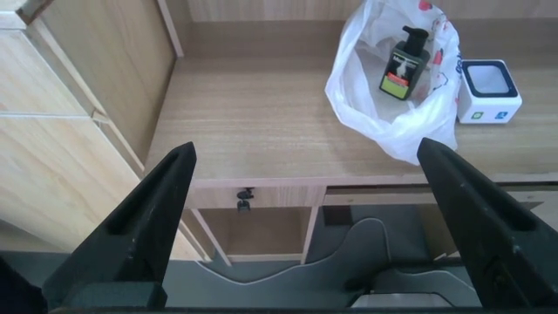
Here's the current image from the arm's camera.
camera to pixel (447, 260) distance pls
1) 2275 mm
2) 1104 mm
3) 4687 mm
2)
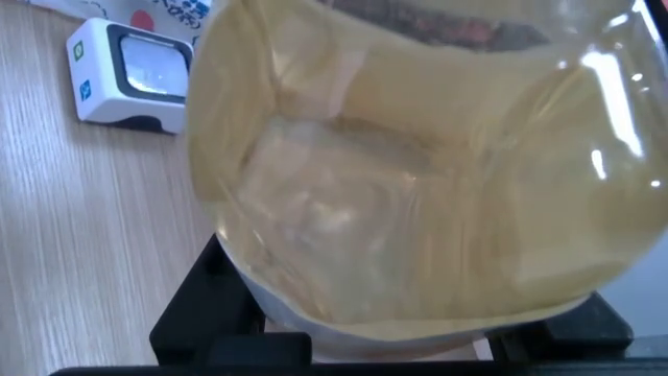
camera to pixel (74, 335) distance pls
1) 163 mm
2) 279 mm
2)
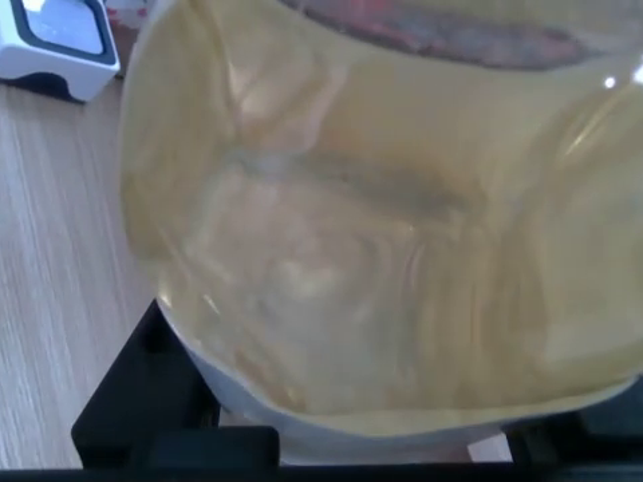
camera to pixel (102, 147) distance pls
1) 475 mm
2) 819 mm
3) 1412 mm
1)
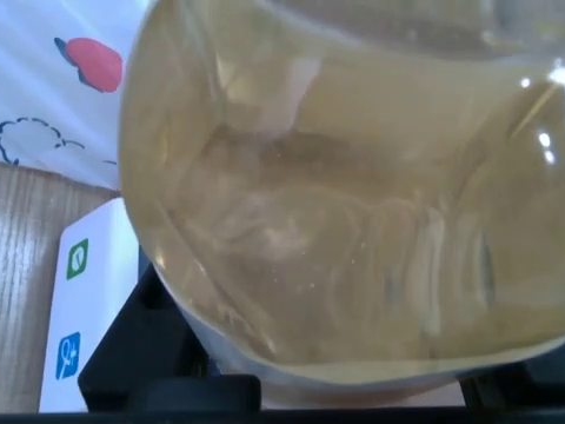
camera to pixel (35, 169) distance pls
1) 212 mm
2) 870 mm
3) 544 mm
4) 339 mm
1)
